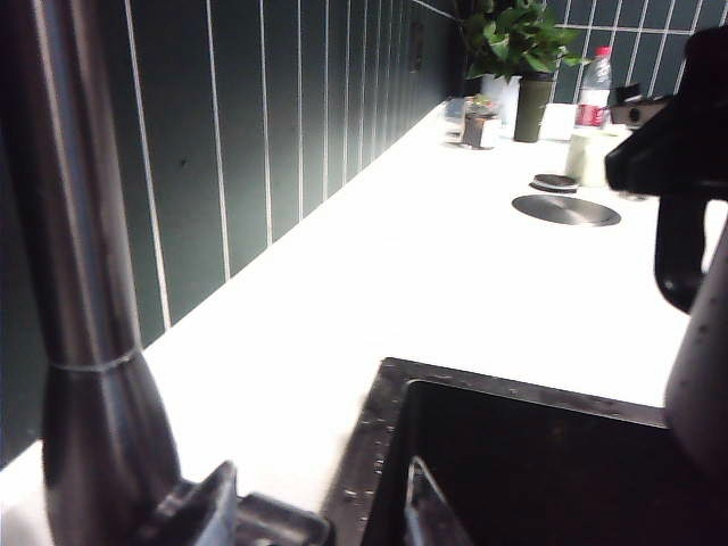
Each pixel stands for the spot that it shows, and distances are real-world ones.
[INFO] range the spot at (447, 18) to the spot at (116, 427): 145 centimeters
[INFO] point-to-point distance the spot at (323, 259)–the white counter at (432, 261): 13 centimeters
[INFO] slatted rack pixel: not in the image
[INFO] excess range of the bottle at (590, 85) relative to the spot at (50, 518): 115 centimeters
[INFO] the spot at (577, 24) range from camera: 171 centimeters
